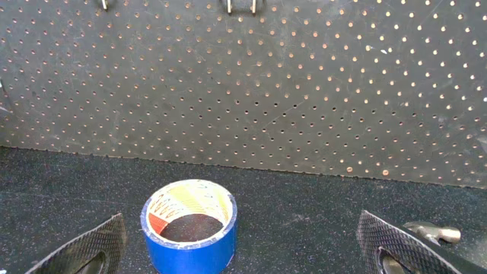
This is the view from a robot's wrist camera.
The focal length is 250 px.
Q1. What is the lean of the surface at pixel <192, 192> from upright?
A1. 4°.

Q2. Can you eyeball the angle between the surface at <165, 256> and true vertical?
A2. 1°.

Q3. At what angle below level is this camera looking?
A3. 30°.

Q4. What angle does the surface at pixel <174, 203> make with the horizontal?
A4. 87°.

